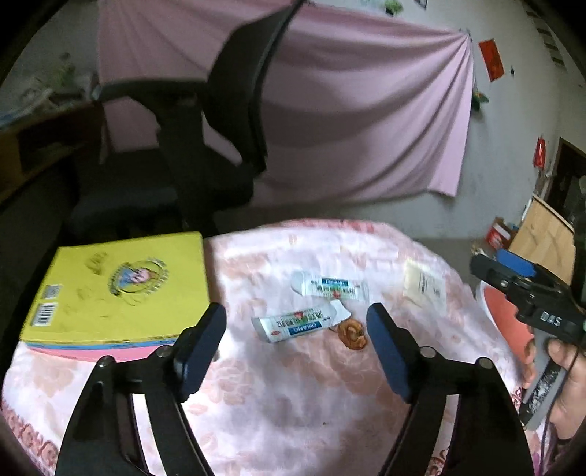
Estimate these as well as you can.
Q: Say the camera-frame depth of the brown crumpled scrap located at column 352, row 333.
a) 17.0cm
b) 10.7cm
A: a) 17.0cm
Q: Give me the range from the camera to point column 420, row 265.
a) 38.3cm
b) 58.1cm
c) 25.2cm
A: c) 25.2cm
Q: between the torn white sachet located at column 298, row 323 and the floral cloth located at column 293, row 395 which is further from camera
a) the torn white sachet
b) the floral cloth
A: a) the torn white sachet
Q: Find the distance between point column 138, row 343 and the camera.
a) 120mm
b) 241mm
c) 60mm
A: a) 120mm
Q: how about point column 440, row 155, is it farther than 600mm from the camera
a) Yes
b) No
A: a) Yes
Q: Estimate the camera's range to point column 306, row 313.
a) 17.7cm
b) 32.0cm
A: a) 17.7cm
